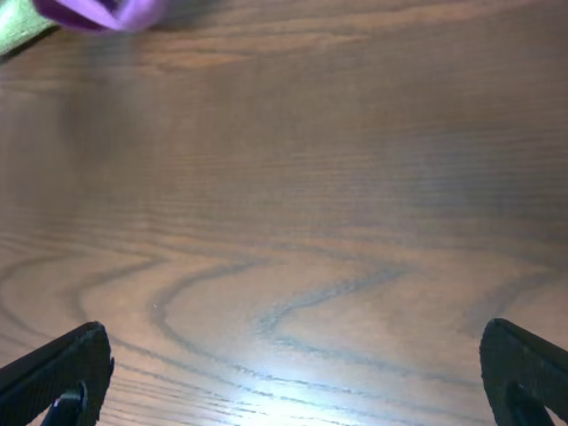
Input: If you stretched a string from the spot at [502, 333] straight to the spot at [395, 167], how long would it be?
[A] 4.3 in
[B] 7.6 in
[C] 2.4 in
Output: B
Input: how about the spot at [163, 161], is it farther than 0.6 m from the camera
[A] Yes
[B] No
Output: B
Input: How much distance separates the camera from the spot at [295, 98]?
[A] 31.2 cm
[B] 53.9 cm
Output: A
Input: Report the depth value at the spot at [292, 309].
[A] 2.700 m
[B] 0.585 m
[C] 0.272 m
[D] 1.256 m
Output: C
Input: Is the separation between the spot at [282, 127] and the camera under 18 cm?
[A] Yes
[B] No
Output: B
